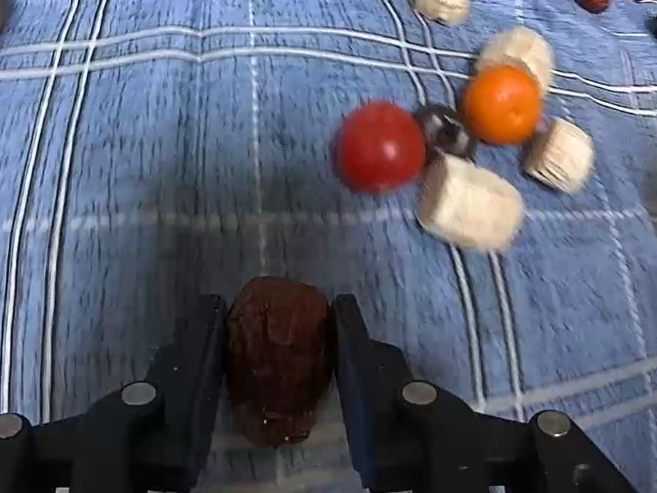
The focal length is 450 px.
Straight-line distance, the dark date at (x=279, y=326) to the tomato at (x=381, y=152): 6.4 centimetres.
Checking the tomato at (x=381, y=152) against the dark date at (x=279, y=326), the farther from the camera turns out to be the tomato.
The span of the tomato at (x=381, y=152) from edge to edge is 2.9 centimetres.
